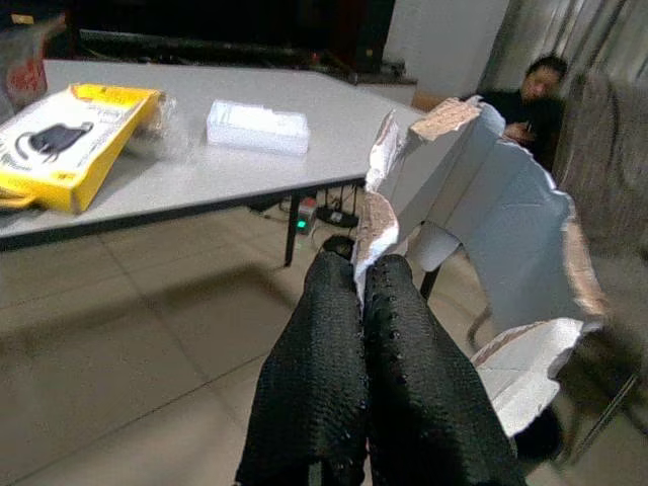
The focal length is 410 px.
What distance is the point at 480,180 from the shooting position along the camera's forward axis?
152mm

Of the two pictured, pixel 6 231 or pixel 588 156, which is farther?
pixel 588 156

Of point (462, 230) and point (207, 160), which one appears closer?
point (462, 230)

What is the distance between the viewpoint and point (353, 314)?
69 mm

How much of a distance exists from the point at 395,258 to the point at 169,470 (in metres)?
0.934

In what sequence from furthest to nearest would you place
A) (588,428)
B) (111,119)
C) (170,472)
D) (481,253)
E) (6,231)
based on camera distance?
(588,428) > (170,472) > (111,119) > (6,231) > (481,253)

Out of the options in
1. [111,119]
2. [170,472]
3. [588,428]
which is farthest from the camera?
[588,428]

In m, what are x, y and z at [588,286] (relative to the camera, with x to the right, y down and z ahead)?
(0.068, 0.012, 0.105)

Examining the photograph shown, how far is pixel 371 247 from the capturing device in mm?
85

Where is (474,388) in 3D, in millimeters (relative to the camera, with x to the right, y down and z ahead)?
(22, 22, 60)

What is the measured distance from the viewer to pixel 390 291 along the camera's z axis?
76mm

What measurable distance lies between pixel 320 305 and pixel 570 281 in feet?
0.247

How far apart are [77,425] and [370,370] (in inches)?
41.00

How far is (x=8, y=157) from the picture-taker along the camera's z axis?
0.347 m

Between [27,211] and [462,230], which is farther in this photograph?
[27,211]

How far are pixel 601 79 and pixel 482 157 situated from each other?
1.039m

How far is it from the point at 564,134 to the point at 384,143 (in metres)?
1.054

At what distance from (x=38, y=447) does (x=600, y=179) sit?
4.610 feet

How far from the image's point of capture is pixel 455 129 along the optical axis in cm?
13.1

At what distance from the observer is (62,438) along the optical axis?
848 millimetres

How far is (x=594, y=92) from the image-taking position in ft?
3.111

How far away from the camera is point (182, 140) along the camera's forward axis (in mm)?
498

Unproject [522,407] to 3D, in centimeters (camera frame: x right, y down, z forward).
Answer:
(3.9, 3.3, 8.0)
